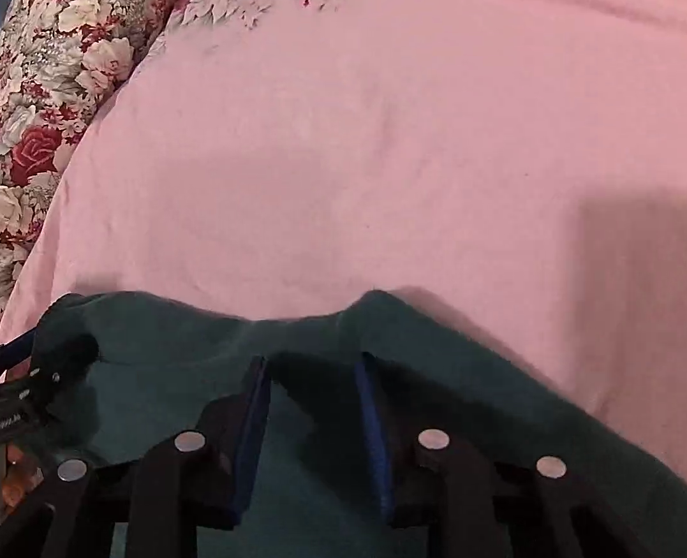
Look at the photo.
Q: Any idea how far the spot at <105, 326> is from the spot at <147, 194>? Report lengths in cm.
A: 10.0 centimetres.
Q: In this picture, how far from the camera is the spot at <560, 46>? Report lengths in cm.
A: 13.2 centimetres.
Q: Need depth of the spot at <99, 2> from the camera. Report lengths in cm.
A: 32.4 centimetres.
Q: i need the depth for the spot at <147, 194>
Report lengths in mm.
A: 241 millimetres.
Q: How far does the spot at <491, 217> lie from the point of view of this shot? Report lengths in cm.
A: 12.6 centimetres.
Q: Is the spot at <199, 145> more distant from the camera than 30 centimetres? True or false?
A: False.
